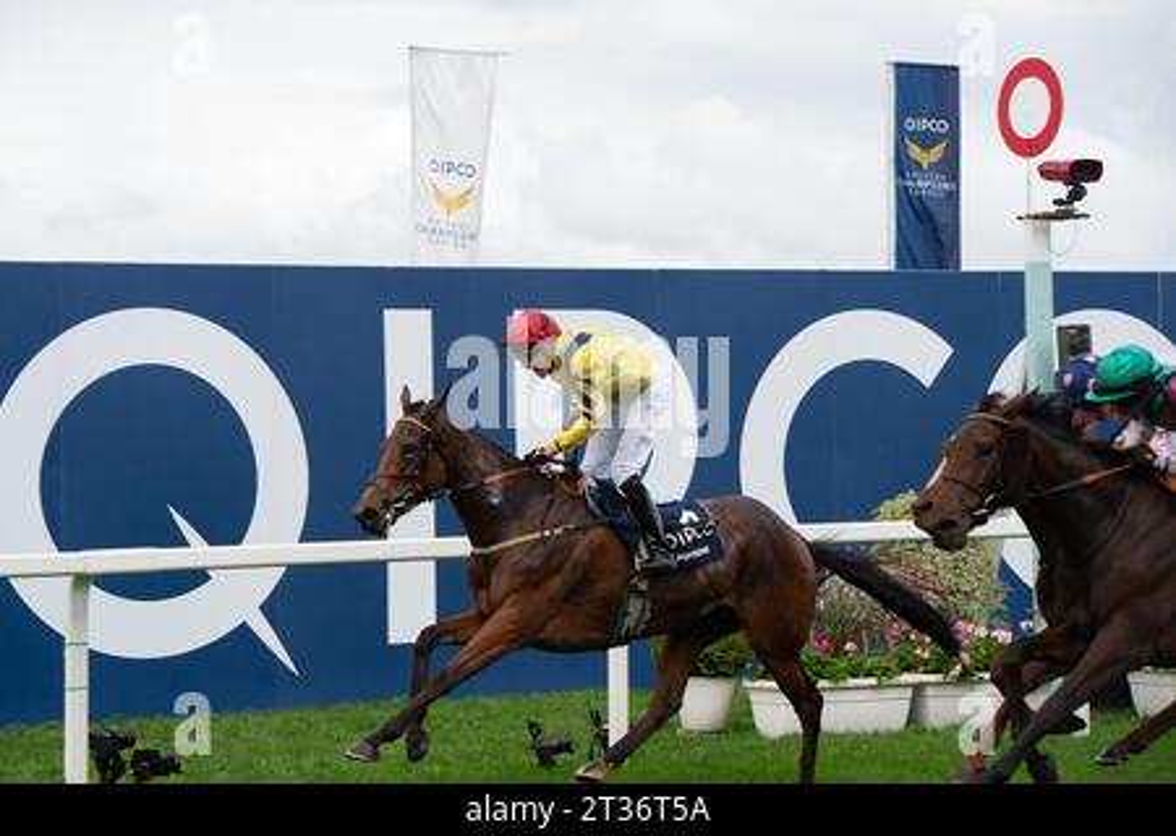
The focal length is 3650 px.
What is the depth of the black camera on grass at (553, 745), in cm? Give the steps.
Edges: (539, 721), (539, 766)
Actual size ≈ 18.7 cm
Apparent size = 766 - 721 = 45 px
Depth = focal length · actual size / apparent size = 3650 · 18.7 / 45 = 1516.8 cm
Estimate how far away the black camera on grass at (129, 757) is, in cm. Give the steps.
Edges: (93, 762), (179, 758)
Actual size ≈ 31.8 cm
Apparent size = √((179 - 93)² + (762 - 758)²) = 86 px
Depth = focal length · actual size / apparent size = 3650 · 31.8 / 86 = 1349.7 cm
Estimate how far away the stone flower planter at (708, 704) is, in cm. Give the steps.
Edges: (681, 704), (733, 704)
Actual size ≈ 24.8 cm
Apparent size = 733 - 681 = 52 px
Depth = focal length · actual size / apparent size = 3650 · 24.8 / 52 = 1740.8 cm
